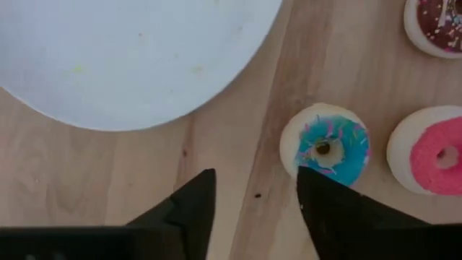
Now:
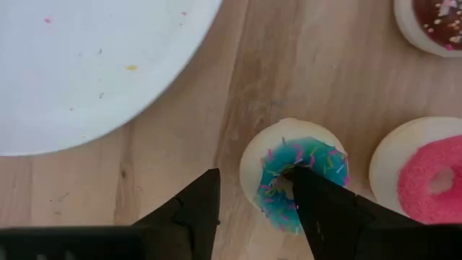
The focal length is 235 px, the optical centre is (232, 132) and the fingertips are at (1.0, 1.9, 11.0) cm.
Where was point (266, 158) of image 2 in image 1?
[303, 131]
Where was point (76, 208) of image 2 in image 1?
[143, 181]
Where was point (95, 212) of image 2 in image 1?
[159, 184]
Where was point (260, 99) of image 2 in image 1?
[296, 94]
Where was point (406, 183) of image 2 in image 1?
[417, 157]
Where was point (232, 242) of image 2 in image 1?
[271, 212]
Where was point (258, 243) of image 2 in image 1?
[291, 211]
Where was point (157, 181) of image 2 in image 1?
[211, 159]
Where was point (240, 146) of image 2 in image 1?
[279, 131]
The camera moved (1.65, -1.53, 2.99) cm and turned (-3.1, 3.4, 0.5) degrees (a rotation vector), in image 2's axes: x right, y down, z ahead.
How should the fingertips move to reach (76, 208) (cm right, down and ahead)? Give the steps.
Match in image 1: (143, 181)
Lens distortion: small
Corrected for the turn = (143, 181) rotated by (3.1, -3.4, -0.5) degrees = (128, 170)
Disparity in x = 128 − 76 = 52 px
Pixels from centre = 128 − 232 = -104 px
Depth = (focal length × move right − pixels from centre × move ahead) / disparity = (235 × 1.65 − (-104) × 2.99) / 52 = (387.75 − (-310.96)) / 52 = 698.71 / 52 = 13.4 cm
Right of the camera = (x − centre x) × depth / focal length = (76 − 232) × 13.4 / 235 = -8.9 cm
Down from the camera = (y − centre y) × depth / focal length = (208 − 132) × 13.4 / 235 = 4.3 cm
Offset = (right, down, depth) − fingertips = (-8.9, 4.3, 13.4) − (1.0, 1.9, 11.0) = (-9.9, 2.4, 2.4) cm
Between the fingers? no
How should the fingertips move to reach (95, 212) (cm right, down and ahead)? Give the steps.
Match in image 1: (159, 184)
Lens distortion: small
Corrected for the turn = (159, 184) rotated by (3.1, -3.4, -0.5) degrees = (145, 172)
Disparity in x = 145 − 95 = 50 px
Pixels from centre = 145 − 232 = -87 px
Depth = (focal length × move right − pixels from centre × move ahead) / disparity = (235 × 1.65 − (-87) × 2.99) / 50 = (387.75 − (-260.13)) / 50 = 647.88 / 50 = 13.0 cm
Right of the camera = (x − centre x) × depth / focal length = (95 − 232) × 13.0 / 235 = -7.6 cm
Down from the camera = (y − centre y) × depth / focal length = (212 − 132) × 13.0 / 235 = 4.4 cm
Offset = (right, down, depth) − fingertips = (-7.6, 4.4, 13.0) − (1.0, 1.9, 11.0) = (-8.6, 2.5, 2.0) cm
Between the fingers? no
